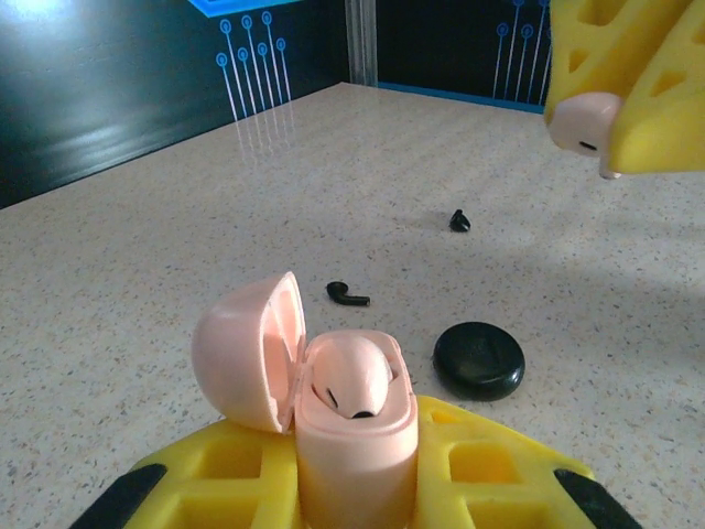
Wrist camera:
camera to the closed round case near [478, 359] distance pls
[millimeters] Reply in plain English.
The camera's distance to the closed round case near [478, 359] comes out to 229 millimeters.
Camera distance of the charging case near [355, 441] in millimeters? Reply in plain English.
From the viewpoint of this photo, the charging case near [355, 441] is 61 millimeters away.
Going by depth from the camera, is the loose earbud near [338, 293] the nearer one relative to point [686, 423]? Answer yes or no.
no
Which one is deeper in the image, point [255, 185] or point [560, 22]? Reply in plain English.
Out of point [560, 22] and point [255, 185], the one further from the camera is point [255, 185].
Which is nearer to the camera, would you say: point [704, 159] or point [229, 203]? Reply in plain English.
The nearer to the camera, of point [704, 159] and point [229, 203], is point [704, 159].
what is distance between the closed round case near [478, 359] and the loose earbud near [338, 293]
[millimeters] Reply in plain English.
Straight-line distance, the closed round case near [478, 359] to the loose earbud near [338, 293]: 109 millimeters.
